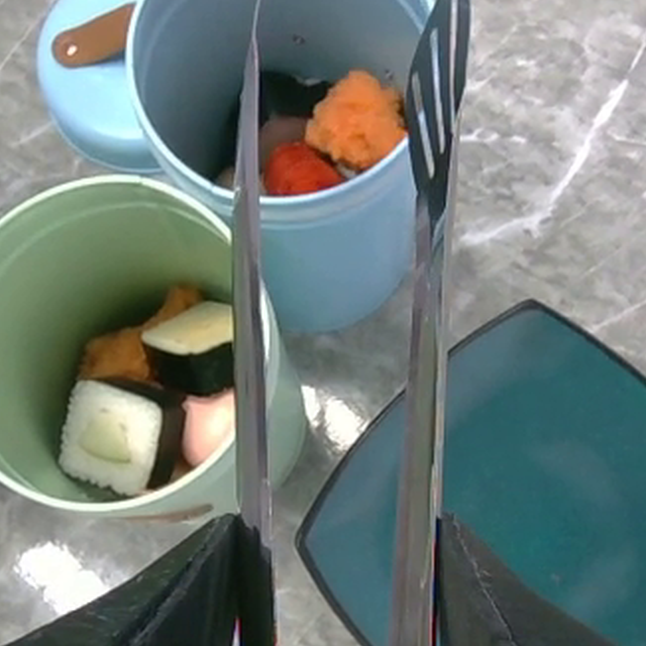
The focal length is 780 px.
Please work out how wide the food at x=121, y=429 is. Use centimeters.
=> Around 4.6 cm across.
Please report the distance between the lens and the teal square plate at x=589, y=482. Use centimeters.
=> Looks like 37.3 cm.
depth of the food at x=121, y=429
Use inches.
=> 11.8 in.
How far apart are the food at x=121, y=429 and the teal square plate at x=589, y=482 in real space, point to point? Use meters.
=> Somewhere around 0.216 m.
